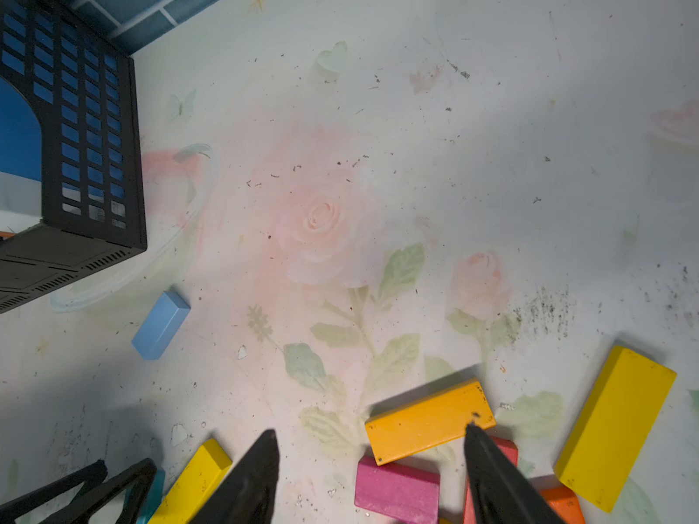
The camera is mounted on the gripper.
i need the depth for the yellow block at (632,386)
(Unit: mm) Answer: The distance between the camera and the yellow block at (632,386) comes out to 181 millimetres.
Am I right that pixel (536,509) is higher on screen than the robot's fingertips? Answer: No.
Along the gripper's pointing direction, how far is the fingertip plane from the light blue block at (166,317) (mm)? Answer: The approach depth from the fingertips to the light blue block at (166,317) is about 180 millimetres.
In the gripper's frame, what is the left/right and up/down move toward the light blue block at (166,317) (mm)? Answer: Aligning the claw with the light blue block at (166,317) in gripper coordinates takes 201 millimetres left and 87 millimetres down.
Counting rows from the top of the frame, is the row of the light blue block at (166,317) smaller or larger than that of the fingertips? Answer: The row number is smaller for the light blue block at (166,317).
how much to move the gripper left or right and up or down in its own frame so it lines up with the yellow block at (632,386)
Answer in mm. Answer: The sideways and vertical offset from the gripper's axis to the yellow block at (632,386) is 163 millimetres right and 55 millimetres down.
